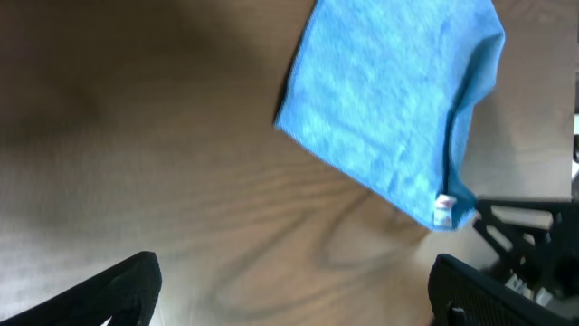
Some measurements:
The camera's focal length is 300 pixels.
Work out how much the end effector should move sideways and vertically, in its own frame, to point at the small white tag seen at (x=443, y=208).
17 centimeters right; 12 centimeters down
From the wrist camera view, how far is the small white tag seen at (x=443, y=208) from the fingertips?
roughly 30 centimeters
